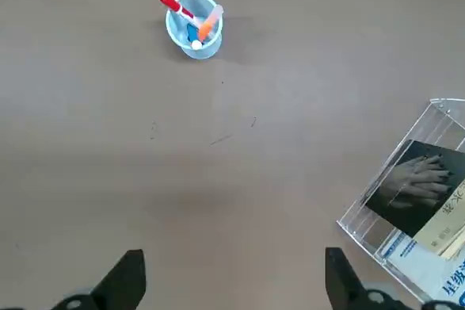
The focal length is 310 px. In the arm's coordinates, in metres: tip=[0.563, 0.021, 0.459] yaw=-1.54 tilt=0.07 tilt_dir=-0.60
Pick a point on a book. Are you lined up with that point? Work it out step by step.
Book: at (436, 193)
Going straight down, the gripper lands at: (242, 155)
Offset right in the image ~ 0.311 m
Offset up in the image ~ -0.049 m
Image right, in the arm's axes = (cos(yaw), sin(yaw)) = (cos(-1.54), sin(-1.54)) = (0.031, -1.000)
Image up, in the arm's axes = (-sin(yaw), cos(yaw)) = (1.000, 0.031)
Move = offset right * image right + offset up * image up = 0.311 * (0.031, -1.000) + (-0.049) * (1.000, 0.031) = (-0.039, -0.313) m
Target = tip + move = (0.563, 0.021) + (-0.039, -0.313) = (0.524, -0.292) m
Length of the move = sqrt((-0.039)**2 + (-0.313)**2) = 0.315 m
Lined up (within 0.02 m)? 0.315 >= 0.02, so no
